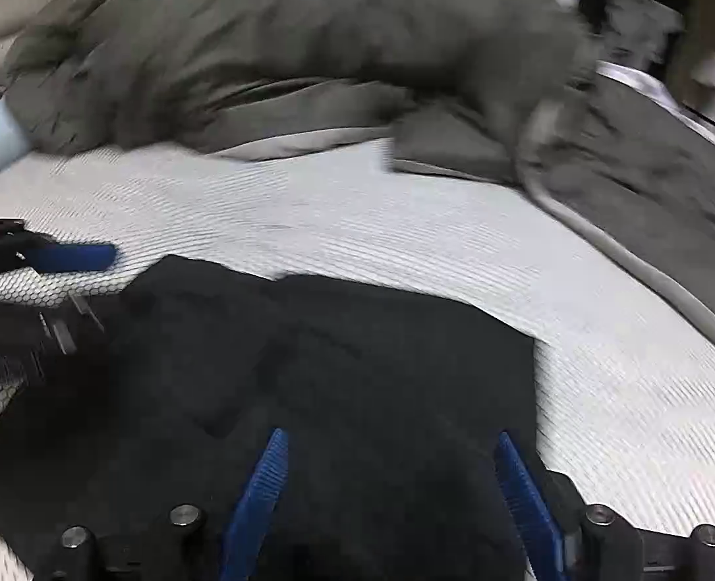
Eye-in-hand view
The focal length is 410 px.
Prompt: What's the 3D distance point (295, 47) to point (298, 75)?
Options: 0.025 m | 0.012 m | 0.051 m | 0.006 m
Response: 0.051 m

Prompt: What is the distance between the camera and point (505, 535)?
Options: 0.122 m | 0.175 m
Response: 0.175 m

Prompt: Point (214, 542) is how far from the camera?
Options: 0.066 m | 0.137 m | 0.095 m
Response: 0.066 m

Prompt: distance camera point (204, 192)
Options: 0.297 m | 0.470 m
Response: 0.470 m

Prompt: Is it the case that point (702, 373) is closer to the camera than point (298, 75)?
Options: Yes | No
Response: Yes

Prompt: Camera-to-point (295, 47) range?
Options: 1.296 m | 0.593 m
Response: 0.593 m

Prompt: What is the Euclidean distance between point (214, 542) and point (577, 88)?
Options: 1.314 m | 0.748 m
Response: 0.748 m

